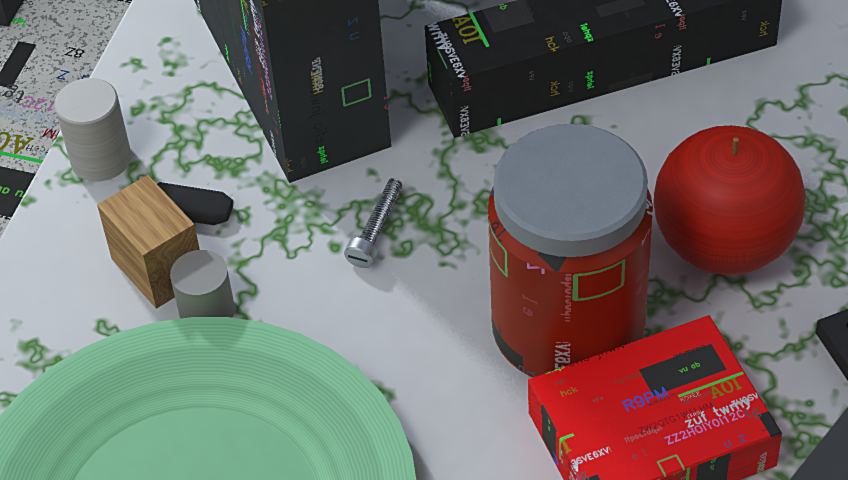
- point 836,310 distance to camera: 0.963 m
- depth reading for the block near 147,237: 0.956 m
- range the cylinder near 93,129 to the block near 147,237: 0.080 m
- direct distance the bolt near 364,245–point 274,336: 0.068 m
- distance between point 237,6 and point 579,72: 0.179 m
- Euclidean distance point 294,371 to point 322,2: 0.172 m
